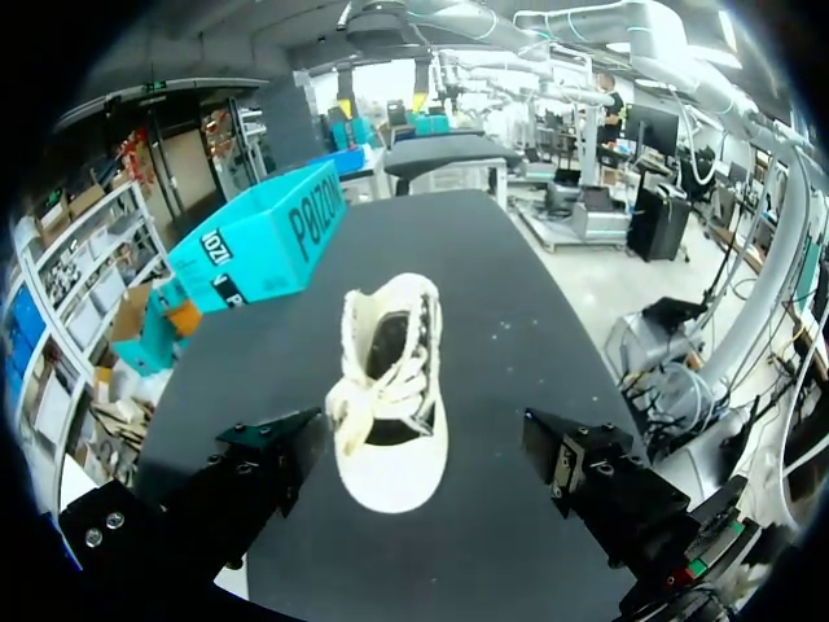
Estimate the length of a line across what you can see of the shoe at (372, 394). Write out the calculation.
Physical span ~ 9.0 cm
Edge pixels: (326, 397), (440, 391)
Span in the image = sqrt((440 - 326)**2 + (397 - 391)**2) = 114 px
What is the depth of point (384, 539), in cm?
17.1
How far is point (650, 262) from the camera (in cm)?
159.8
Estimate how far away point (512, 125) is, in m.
3.018
